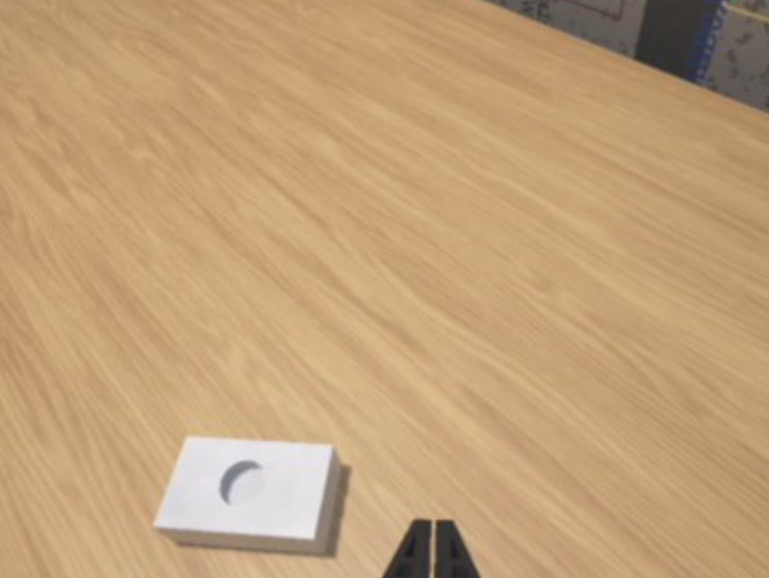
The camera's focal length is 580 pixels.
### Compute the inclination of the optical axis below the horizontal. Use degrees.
51 deg

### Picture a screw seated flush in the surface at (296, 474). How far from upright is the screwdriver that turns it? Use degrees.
0 deg

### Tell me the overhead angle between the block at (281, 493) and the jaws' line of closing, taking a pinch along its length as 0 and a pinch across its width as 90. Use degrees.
3 deg

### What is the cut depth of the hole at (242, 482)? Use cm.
0.9cm

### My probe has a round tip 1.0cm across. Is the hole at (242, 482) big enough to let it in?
yes

